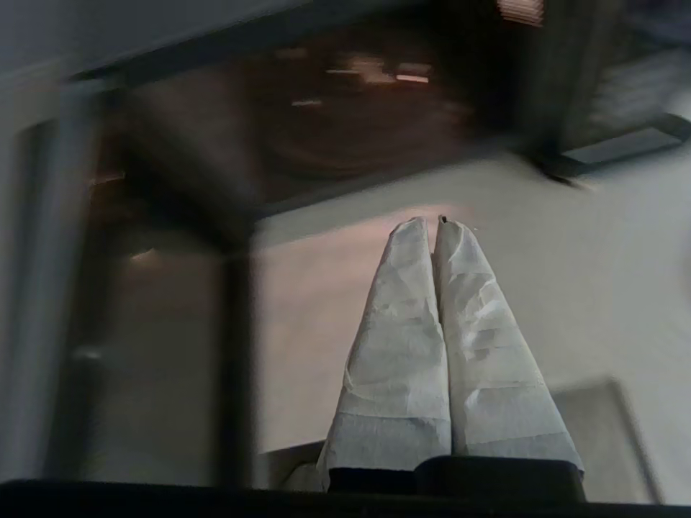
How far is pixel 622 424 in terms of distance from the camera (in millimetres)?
414

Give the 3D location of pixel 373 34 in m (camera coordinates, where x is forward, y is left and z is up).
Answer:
(0.589, -0.036, 0.287)

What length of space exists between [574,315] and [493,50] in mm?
319

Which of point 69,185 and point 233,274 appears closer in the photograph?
point 69,185

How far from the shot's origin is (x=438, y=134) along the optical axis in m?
0.527

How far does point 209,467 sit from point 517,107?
1.635ft

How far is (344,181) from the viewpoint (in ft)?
1.796

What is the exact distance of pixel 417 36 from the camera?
0.576m

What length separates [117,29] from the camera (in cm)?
34.4

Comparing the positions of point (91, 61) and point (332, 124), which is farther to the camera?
point (332, 124)

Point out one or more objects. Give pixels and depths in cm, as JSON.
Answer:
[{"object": "open microwave", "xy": [353, 122], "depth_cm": 56.2}]

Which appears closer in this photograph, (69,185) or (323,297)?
(69,185)

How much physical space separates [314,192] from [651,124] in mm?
385

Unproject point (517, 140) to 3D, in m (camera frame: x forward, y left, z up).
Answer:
(0.507, -0.193, 0.133)

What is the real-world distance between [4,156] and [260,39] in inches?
25.28

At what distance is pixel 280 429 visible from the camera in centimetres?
49.6

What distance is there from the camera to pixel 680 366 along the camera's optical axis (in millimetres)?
418

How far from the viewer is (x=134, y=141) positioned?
1.254ft
